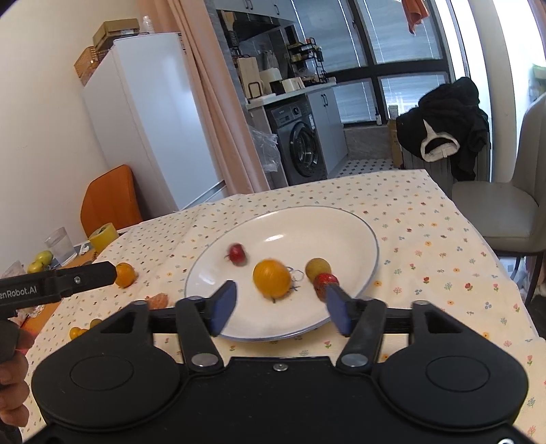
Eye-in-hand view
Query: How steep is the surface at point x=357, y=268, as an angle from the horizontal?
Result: about 40 degrees
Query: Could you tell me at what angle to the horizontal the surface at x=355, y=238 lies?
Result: about 39 degrees
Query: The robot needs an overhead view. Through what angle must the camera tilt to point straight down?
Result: about 64 degrees
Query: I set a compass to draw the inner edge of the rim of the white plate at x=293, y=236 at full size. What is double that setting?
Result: about 18.9 cm
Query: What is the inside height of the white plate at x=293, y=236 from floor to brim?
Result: about 3.3 cm
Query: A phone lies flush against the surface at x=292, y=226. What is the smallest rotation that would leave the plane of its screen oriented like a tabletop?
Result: about 40 degrees
